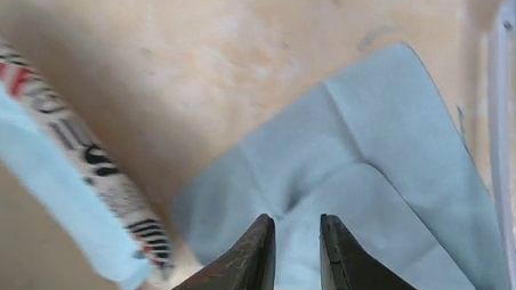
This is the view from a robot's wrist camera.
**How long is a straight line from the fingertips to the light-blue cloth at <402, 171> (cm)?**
6.1

